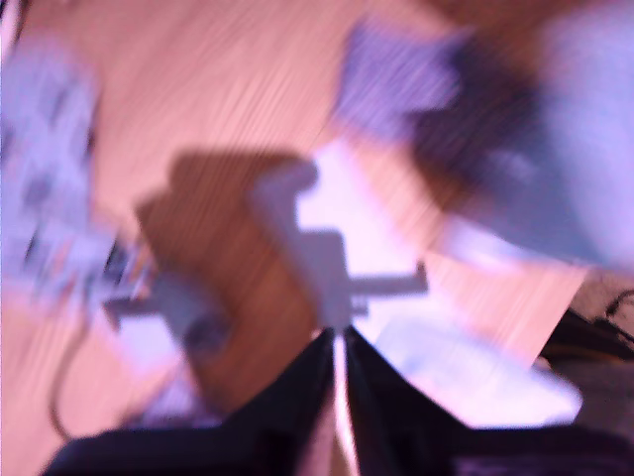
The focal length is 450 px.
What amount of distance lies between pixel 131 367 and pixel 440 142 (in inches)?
9.74

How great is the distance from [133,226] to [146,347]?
77 millimetres

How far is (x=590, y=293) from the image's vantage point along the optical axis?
1052 mm

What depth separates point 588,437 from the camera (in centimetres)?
5.5

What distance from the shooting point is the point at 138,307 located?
285mm

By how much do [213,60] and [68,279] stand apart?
170 mm

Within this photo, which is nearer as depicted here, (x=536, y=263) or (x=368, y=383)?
(x=368, y=383)

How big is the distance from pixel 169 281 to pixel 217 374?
0.07 m

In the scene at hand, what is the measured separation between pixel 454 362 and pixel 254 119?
207mm

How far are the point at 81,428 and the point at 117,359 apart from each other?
4.6cm

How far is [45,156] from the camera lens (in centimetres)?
28.0

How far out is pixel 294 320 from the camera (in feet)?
0.95

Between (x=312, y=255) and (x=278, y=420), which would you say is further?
(x=312, y=255)

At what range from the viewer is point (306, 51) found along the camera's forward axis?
30.6 cm

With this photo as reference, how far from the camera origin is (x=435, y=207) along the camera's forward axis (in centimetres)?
29.9

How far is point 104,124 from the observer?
11.64 inches

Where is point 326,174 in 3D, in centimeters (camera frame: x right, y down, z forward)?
(0.2, -4.6, 29.5)

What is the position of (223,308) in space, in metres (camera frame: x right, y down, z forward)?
(-0.064, 0.042, 0.287)

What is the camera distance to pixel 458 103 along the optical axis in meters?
0.30

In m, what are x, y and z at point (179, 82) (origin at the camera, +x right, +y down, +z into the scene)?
(-0.096, -0.107, 0.301)
